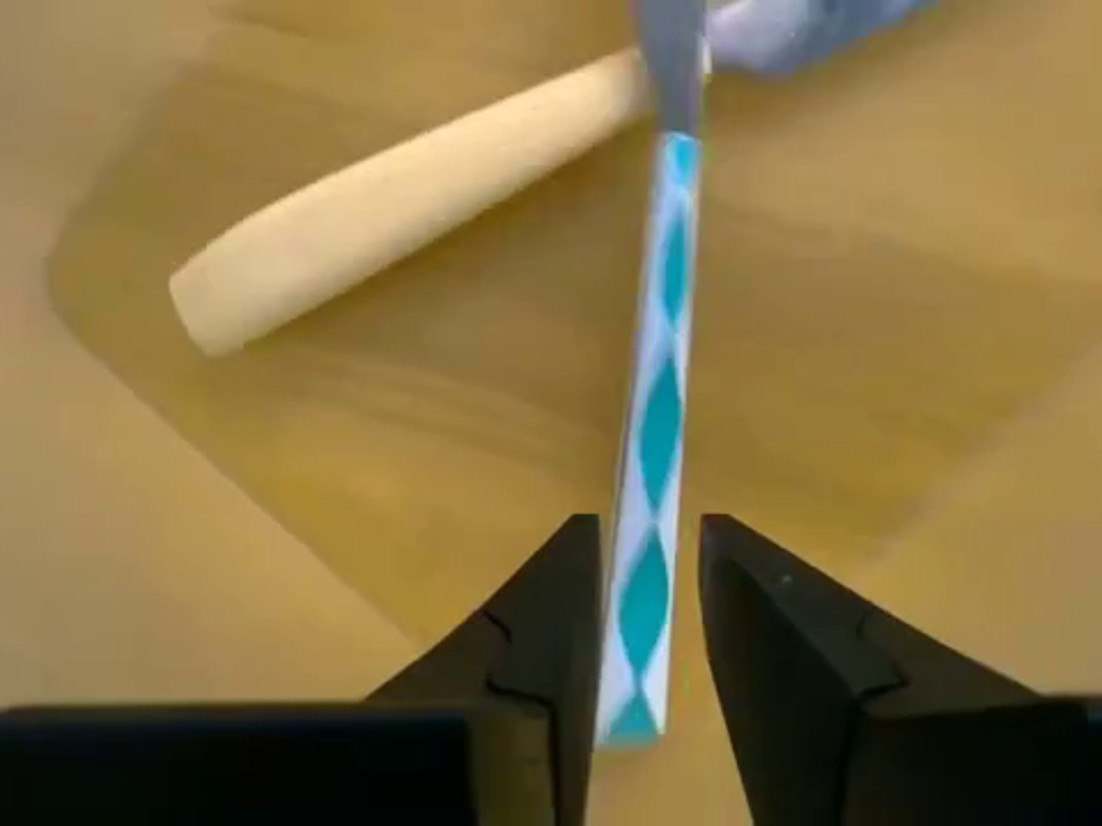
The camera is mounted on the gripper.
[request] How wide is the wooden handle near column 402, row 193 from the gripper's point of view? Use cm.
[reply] 1.8 cm
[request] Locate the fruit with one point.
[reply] Fruit not found
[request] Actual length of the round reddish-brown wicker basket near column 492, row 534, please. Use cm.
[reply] Not in view
